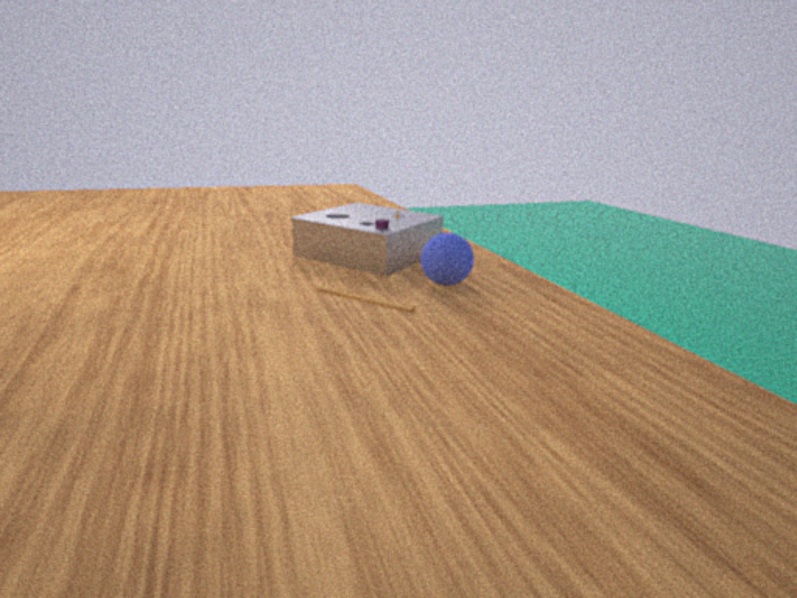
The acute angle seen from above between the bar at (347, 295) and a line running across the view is 29 degrees.
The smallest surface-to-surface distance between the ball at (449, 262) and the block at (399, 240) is 3.8 cm.
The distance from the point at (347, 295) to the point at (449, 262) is 10.8 cm.
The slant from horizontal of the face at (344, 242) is 90 degrees.
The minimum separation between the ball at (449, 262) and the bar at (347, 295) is 5.9 cm.
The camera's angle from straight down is 69 degrees.
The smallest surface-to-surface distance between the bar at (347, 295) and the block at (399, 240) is 6.9 cm.
